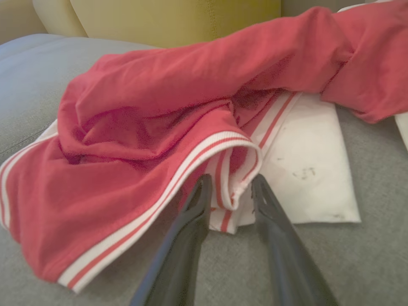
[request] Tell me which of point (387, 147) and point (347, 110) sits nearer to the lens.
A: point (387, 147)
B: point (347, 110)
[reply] A
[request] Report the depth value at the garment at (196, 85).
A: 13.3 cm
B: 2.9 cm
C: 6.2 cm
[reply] A
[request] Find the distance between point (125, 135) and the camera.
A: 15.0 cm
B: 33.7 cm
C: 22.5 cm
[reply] A
